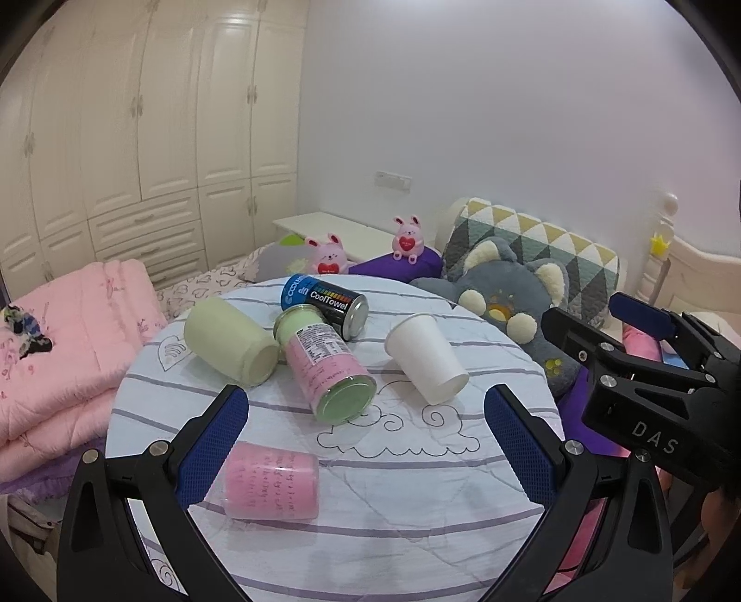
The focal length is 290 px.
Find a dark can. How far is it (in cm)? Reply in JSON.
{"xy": [327, 306], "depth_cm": 36.4}
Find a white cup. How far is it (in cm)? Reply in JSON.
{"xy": [426, 364], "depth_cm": 28.6}
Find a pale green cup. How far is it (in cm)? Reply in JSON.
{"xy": [229, 343], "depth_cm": 27.7}
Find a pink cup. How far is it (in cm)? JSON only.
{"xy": [273, 482], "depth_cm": 16.2}
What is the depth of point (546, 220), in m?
0.94
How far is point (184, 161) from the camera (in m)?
1.37
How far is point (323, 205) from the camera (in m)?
1.91
